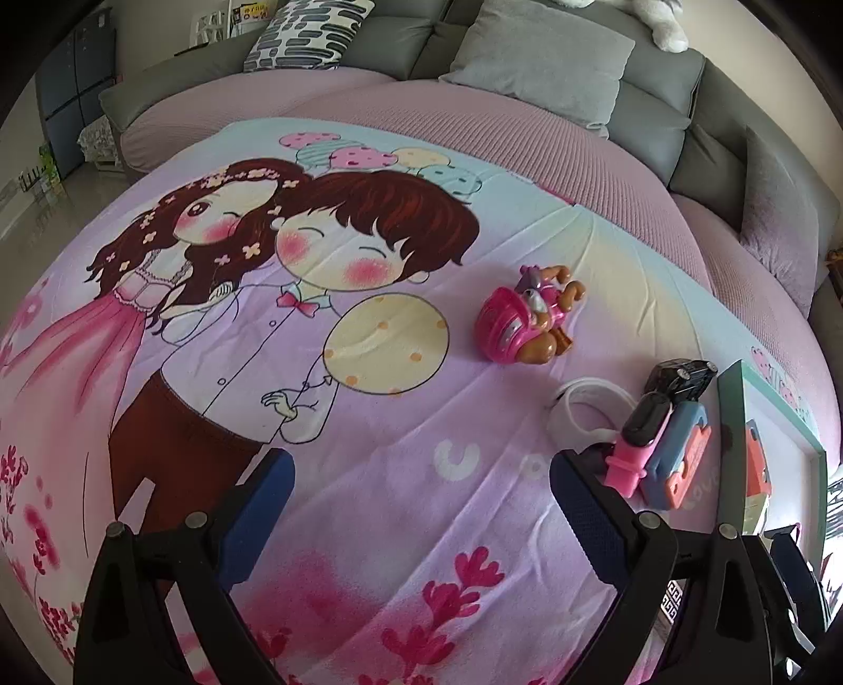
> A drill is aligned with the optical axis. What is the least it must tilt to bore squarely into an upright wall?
Approximately 56 degrees.
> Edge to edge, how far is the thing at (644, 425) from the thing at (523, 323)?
Approximately 0.05 meters.
